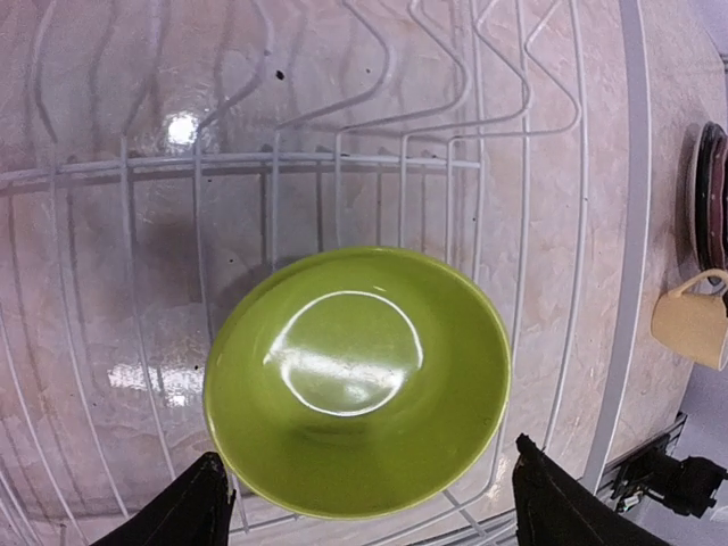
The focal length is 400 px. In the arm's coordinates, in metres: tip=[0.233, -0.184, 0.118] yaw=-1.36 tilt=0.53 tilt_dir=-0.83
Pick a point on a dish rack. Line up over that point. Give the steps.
Dish rack: pixel (456, 135)
Spot straight below the gripper: (278, 359)
Offset right in the picture ≈ 0.117 m
Offset up in the picture ≈ 0.103 m
Picture right, in the arm's axes = (cos(yaw), sin(yaw)) = (cos(-1.36), sin(-1.36)) = (0.209, -0.978)
Picture up, in the arm's axes = (-sin(yaw), cos(yaw)) = (0.978, 0.209)
Move = offset right × picture right + offset up × picture up = 0.117 × (0.209, -0.978) + 0.103 × (0.978, 0.209) = (0.125, -0.093) m
Goal = tip + move = (0.233, -0.184) + (0.125, -0.093) = (0.358, -0.277) m
Distance to move = √(0.125² + (-0.093)²) = 0.156 m
Lined up already (within 0.02 m)? 0.156 ≥ 0.02, so no
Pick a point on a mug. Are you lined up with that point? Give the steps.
Mug: pixel (688, 321)
Spot straight below the gripper: (278, 359)
Offset right in the picture ≈ 0.434 m
Offset up in the picture ≈ -0.060 m, ignoring height (the point only appears above the landing spot because of the viewpoint)
Picture right, in the arm's axes = (cos(yaw), sin(yaw)) = (cos(-1.36), sin(-1.36)) = (0.209, -0.978)
Picture up, in the arm's axes = (-sin(yaw), cos(yaw)) = (0.978, 0.209)
Move = offset right × picture right + offset up × picture up = 0.434 × (0.209, -0.978) + (-0.060) × (0.978, 0.209) = (0.032, -0.437) m
Goal = tip + move = (0.233, -0.184) + (0.032, -0.437) = (0.265, -0.621) m
Distance to move = √(0.032² + (-0.437)²) = 0.438 m
Lined up (within 0.02 m)? 0.438 ≥ 0.02, so no
